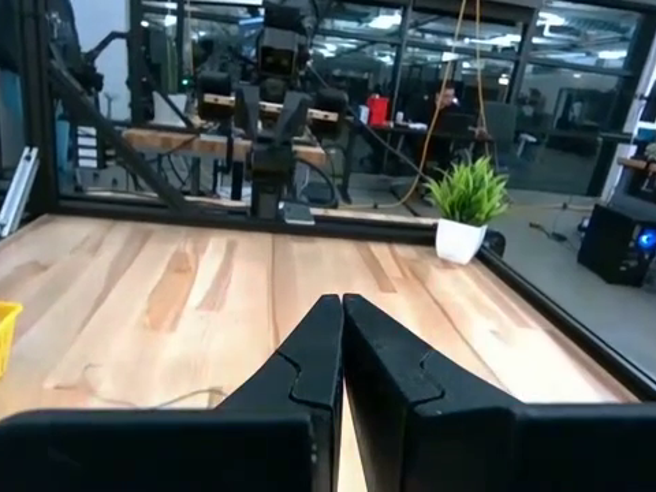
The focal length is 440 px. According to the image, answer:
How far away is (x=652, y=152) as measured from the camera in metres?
3.407

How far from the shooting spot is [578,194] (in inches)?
199.86

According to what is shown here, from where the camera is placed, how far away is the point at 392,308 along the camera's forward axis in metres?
0.556

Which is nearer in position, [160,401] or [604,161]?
[160,401]

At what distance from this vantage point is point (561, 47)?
4.618m

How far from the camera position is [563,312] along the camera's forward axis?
569 millimetres

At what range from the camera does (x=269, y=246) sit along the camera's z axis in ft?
2.294

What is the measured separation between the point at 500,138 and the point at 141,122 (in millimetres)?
3893

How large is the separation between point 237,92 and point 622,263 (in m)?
3.447

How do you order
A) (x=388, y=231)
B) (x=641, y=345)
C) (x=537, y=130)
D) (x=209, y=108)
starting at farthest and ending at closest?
(x=537, y=130) → (x=641, y=345) → (x=388, y=231) → (x=209, y=108)

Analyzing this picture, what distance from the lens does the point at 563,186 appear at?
5.038 metres

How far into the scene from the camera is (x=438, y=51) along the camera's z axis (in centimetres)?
439.6

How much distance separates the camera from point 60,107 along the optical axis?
26.50 inches

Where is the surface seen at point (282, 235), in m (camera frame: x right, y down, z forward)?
(-0.079, -0.018, 0.753)

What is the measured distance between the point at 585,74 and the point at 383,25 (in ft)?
7.340

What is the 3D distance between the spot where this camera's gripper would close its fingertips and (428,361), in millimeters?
40

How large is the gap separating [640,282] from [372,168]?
2559mm

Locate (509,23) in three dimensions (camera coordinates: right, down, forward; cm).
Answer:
(181.7, -223.6, 447.3)

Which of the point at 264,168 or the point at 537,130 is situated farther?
the point at 537,130

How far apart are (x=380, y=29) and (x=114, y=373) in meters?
4.565

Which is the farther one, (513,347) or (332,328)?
(513,347)

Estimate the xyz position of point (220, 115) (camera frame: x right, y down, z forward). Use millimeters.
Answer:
(-139, -168, 564)

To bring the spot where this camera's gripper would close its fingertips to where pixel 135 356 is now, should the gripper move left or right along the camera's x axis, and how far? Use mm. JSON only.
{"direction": "left", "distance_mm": 186}

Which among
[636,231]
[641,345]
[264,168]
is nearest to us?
[264,168]

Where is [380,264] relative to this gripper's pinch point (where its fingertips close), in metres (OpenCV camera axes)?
(0.074, 0.011, 0.582)

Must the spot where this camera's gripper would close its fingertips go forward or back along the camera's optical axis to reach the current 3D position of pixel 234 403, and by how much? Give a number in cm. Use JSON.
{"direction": "back", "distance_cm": 5.1}

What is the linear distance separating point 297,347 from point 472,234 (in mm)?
678
